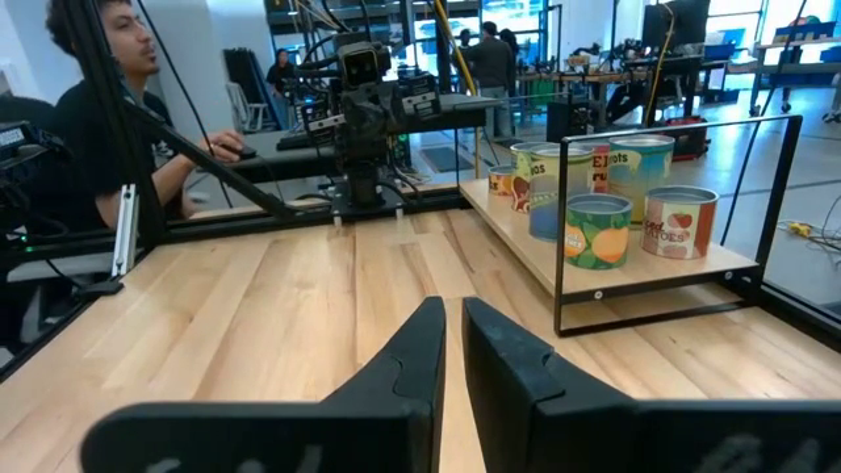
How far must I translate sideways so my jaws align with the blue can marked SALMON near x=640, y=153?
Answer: For the blue can marked SALMON near x=640, y=153: 232 millimeters right.
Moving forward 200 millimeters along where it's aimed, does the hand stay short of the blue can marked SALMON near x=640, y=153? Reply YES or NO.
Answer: YES
